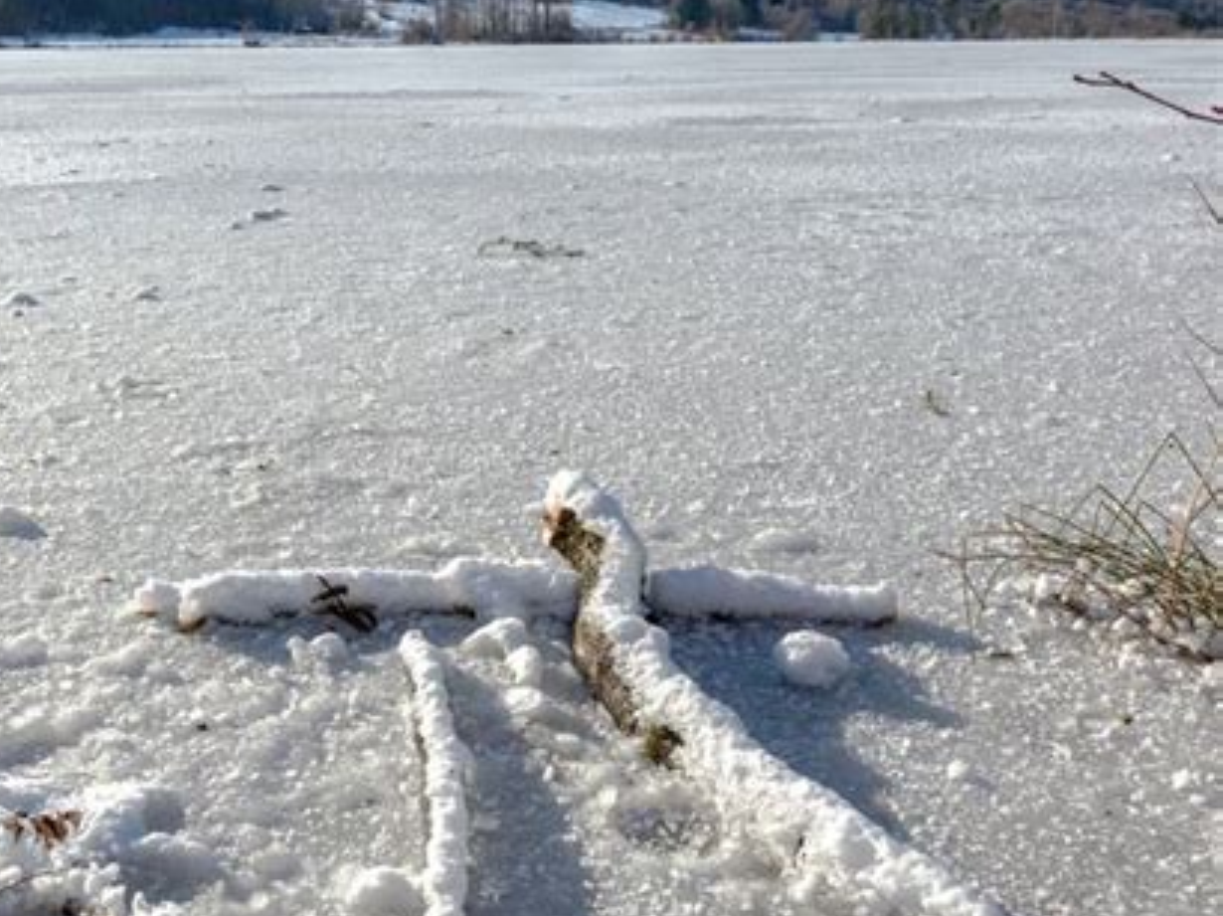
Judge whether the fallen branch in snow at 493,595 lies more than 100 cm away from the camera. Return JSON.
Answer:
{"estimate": true}
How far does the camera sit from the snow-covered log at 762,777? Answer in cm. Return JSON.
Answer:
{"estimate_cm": 267}
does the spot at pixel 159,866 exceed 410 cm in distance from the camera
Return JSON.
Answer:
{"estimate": false}
